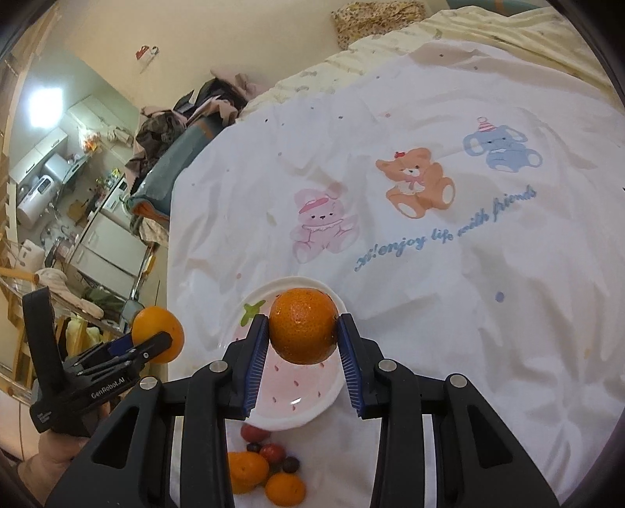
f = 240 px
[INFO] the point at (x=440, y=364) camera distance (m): 0.181
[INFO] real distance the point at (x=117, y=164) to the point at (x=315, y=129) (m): 2.976
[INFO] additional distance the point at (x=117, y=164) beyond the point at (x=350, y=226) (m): 1.814
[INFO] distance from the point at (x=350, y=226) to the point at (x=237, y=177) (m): 0.363
